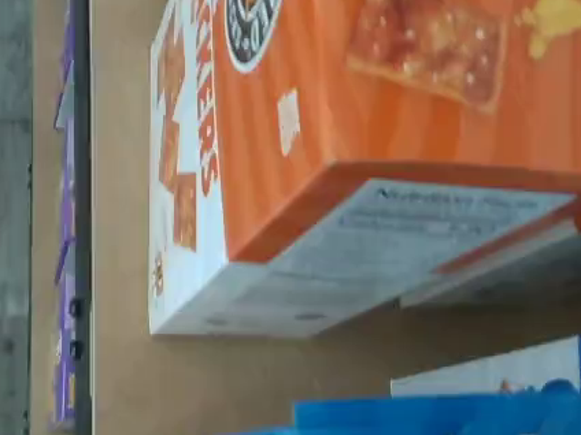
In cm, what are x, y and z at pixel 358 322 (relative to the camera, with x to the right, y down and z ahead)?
(3.0, 4.7, 37.4)

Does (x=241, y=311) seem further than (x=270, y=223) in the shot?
Yes

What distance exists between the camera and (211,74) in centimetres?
24.9

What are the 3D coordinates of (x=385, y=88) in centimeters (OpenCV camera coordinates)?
(1.9, -2.6, 16.5)

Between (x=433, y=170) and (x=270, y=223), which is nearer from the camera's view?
(x=433, y=170)

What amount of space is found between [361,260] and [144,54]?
20.0 cm

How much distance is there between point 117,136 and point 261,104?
0.182 metres

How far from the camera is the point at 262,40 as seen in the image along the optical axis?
201 millimetres

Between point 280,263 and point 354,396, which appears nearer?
point 280,263

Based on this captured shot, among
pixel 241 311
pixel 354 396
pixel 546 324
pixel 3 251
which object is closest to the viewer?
pixel 241 311

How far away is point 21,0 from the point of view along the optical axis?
114.6 centimetres

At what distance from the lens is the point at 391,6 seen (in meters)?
0.171

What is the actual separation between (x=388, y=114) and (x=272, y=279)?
9.8 centimetres

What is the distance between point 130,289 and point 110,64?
107 mm

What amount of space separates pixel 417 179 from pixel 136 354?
0.203 meters

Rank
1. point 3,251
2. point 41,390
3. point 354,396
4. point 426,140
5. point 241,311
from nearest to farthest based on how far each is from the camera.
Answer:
1. point 426,140
2. point 241,311
3. point 354,396
4. point 41,390
5. point 3,251

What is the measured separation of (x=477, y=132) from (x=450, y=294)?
0.203 m

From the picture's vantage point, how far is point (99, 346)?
337 millimetres

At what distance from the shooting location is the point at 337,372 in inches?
14.40

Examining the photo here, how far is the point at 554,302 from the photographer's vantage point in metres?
0.402

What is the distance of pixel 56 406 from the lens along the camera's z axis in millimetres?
804

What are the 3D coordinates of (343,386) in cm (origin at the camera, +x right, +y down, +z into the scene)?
(2.3, 7.4, 36.6)

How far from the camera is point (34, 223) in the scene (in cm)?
99.7
